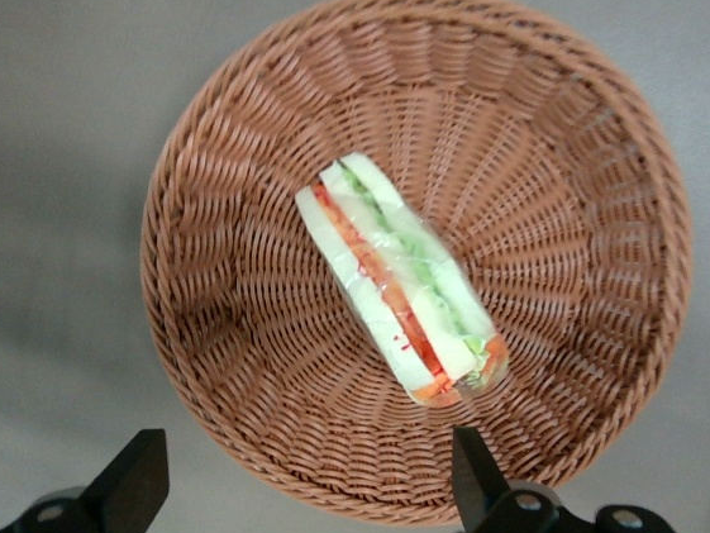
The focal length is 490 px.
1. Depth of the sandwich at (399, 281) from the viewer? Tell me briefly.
Close to 213 millimeters.
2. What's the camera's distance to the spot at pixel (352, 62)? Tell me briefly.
The spot at pixel (352, 62) sits about 259 millimeters away.
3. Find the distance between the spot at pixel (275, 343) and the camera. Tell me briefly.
The spot at pixel (275, 343) sits about 316 millimeters away.
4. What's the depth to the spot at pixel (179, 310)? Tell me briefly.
Around 279 millimeters.
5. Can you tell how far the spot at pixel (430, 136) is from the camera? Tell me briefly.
That's 282 millimeters.
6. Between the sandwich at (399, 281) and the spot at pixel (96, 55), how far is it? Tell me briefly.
About 235 millimeters, straight-line.
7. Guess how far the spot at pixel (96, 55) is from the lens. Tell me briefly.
About 299 millimeters.
